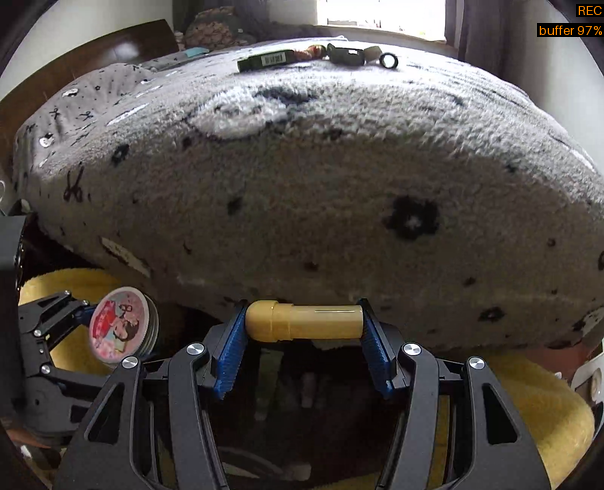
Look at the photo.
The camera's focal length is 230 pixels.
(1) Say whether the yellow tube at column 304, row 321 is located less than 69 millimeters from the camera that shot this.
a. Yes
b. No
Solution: b.
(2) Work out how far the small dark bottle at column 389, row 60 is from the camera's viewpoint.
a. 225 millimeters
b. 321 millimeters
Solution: a.
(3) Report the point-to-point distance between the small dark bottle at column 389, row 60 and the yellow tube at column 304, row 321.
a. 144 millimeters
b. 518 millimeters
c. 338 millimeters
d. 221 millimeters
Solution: c.
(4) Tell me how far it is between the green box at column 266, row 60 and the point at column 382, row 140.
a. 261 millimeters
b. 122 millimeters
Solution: a.
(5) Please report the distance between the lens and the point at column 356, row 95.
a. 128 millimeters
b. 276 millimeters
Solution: a.
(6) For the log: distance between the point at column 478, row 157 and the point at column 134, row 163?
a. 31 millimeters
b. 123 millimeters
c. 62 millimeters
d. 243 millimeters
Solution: d.
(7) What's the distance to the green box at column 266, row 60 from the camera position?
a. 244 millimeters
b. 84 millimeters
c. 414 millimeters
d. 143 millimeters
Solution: a.
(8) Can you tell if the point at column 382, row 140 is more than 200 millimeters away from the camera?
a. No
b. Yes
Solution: a.
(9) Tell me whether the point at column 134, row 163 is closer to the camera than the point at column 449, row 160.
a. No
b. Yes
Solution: a.
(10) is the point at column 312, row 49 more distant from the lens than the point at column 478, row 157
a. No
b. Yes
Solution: b.
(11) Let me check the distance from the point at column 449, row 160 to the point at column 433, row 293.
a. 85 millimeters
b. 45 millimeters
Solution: a.
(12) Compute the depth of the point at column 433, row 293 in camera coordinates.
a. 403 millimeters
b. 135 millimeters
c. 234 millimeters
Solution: b.
